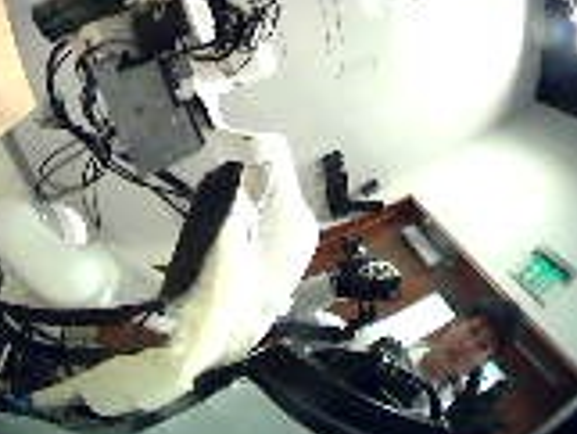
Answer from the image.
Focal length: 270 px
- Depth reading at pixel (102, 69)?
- 105 millimeters
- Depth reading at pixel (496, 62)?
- 1478 millimeters
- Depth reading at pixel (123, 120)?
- 125 millimeters
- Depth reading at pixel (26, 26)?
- 630 millimeters
